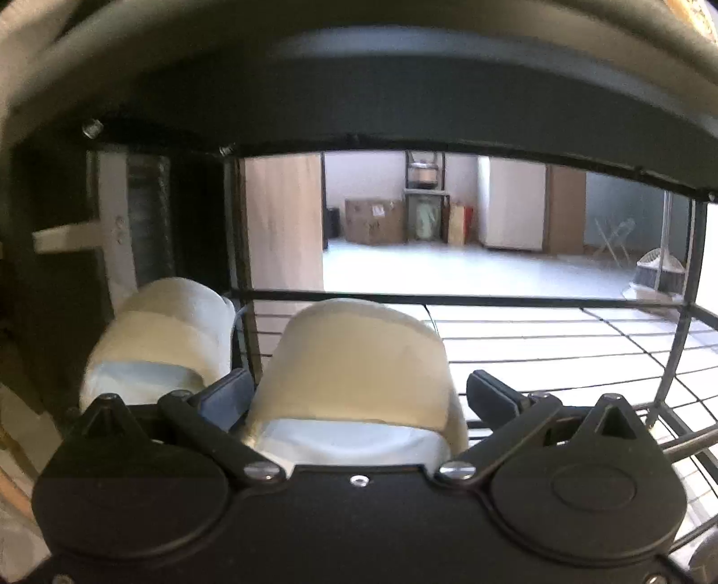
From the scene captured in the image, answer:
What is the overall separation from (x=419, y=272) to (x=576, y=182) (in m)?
1.502

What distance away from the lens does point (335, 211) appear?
278.2 cm

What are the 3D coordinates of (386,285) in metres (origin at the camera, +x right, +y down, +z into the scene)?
(0.128, -0.044, 1.640)

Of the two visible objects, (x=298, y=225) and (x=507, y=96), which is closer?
(x=507, y=96)

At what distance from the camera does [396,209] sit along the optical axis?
260.2cm

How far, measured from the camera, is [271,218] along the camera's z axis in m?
0.550

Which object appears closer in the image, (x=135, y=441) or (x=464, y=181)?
(x=135, y=441)

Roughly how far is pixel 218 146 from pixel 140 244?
0.142 meters

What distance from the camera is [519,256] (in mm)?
2226

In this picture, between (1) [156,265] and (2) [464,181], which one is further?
(2) [464,181]

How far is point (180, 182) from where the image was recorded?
383mm

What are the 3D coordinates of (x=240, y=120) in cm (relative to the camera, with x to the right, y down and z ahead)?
(-10.4, -15.1, 24.9)

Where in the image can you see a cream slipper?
(360, 360)

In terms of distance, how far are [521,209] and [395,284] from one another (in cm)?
133.0

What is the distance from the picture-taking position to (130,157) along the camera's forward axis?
0.262 m

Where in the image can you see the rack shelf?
(561, 342)

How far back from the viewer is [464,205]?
2.683 meters

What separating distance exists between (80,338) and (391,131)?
466mm

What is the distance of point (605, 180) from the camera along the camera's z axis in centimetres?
200.8
